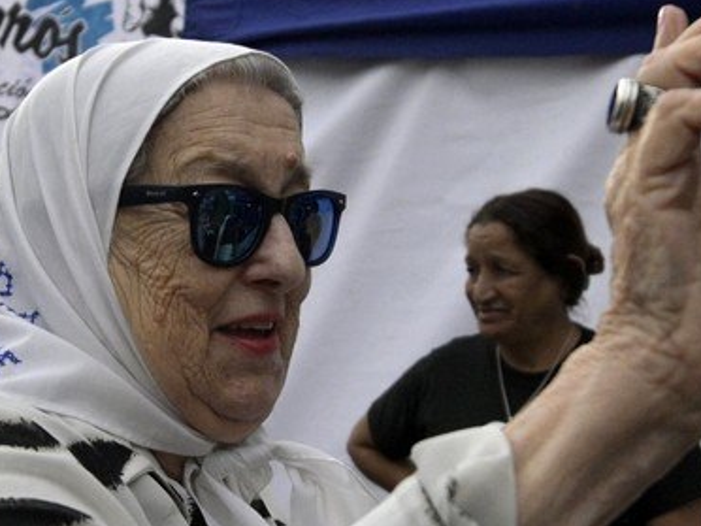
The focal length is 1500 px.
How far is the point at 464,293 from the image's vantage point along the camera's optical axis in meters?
3.77

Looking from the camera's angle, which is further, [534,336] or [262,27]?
[262,27]

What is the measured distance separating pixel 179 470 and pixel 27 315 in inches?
9.7

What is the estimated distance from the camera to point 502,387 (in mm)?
3361

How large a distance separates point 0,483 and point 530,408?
1.55 feet

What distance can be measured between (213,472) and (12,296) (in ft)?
1.02

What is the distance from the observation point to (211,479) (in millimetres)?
1706

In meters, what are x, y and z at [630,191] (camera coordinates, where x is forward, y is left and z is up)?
(1.11, -0.21, 0.05)

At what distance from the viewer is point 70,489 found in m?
1.35

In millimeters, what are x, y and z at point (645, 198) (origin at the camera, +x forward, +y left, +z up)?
(1094, -215, 47)

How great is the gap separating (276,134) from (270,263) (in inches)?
6.2

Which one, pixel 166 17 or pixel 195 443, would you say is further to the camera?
pixel 166 17

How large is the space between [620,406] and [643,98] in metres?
0.25

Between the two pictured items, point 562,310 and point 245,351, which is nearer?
point 245,351

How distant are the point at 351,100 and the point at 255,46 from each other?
333mm

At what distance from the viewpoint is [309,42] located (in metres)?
3.95

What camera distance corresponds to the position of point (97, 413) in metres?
1.53

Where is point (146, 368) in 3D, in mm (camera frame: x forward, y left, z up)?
(1664, 228, -118)

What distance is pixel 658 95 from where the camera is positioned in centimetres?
116

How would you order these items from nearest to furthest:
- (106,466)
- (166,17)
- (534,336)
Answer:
(106,466), (534,336), (166,17)

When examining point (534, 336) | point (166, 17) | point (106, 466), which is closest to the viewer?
point (106, 466)

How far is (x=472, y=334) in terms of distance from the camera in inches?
146

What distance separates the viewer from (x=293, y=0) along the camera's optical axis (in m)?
3.98
